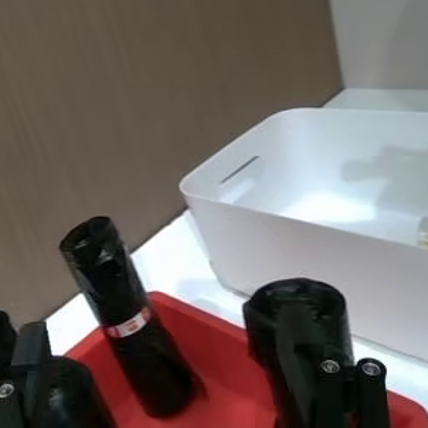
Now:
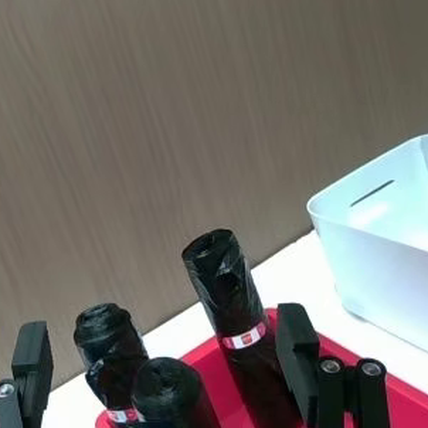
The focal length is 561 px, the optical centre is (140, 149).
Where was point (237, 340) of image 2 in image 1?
[122, 328]
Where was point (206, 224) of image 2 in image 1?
[81, 213]
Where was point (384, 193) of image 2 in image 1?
[250, 168]
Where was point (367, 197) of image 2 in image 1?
[236, 174]
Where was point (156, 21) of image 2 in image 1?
[16, 3]
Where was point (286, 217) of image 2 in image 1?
[160, 199]
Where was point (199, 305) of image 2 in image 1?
[80, 297]
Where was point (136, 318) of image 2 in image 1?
[14, 317]
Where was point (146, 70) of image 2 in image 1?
[8, 54]
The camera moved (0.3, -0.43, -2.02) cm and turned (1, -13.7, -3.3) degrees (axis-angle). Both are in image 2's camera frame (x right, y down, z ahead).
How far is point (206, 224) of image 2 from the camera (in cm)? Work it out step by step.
Match in image 1: (81, 213)
Lens distortion: small
With the camera's turn undone = (81, 213) rotated by (-1, 13.7, 3.3) degrees = (212, 224)
Disparity in x = 212 − 206 = 6 px, too small to triangulate
Depth by eye ≈ 63.7 cm
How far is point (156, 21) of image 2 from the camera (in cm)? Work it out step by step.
Match in image 1: (16, 3)
Lens distortion: small
With the camera's turn undone = (16, 3) rotated by (-1, 13.7, 3.3) degrees = (160, 14)
Disparity in y = 14 − 21 = -7 px, too small to triangulate
Depth by eye ≈ 57.6 cm
